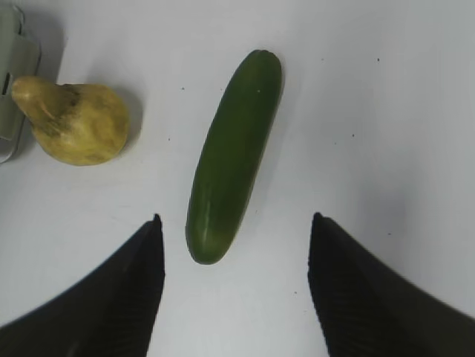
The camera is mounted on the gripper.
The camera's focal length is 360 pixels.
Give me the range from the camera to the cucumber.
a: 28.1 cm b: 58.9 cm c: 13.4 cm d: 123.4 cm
a
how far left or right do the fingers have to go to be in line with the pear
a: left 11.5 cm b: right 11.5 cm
a
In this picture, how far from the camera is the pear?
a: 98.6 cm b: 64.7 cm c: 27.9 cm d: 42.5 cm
c
